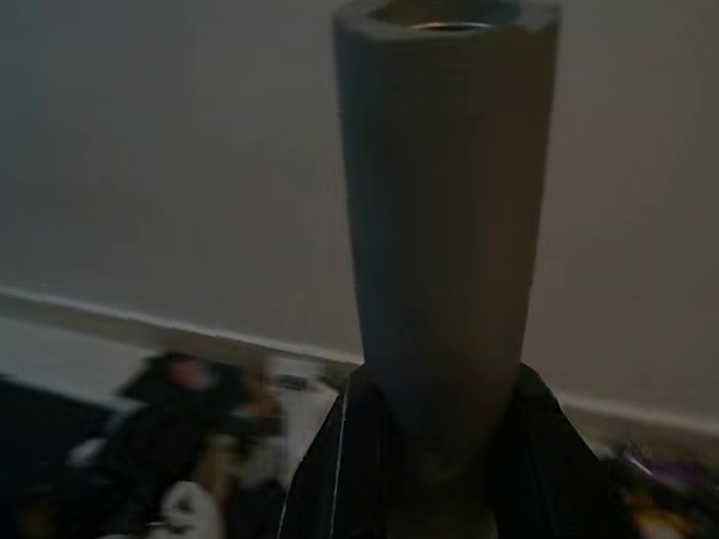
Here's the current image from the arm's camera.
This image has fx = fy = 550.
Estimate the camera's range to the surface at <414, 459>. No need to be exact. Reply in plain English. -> In this image, the depth of the surface at <414, 459> is roughly 81 millimeters.
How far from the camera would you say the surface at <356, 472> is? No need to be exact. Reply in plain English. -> The range from the camera to the surface at <356, 472> is 68 millimeters.
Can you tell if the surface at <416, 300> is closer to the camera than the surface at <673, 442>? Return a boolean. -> true
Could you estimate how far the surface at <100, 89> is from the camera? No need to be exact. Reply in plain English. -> The surface at <100, 89> is at a depth of 834 millimeters.
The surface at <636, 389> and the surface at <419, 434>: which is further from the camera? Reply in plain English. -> Checking the surface at <636, 389> against the surface at <419, 434>, the farther from the camera turns out to be the surface at <636, 389>.
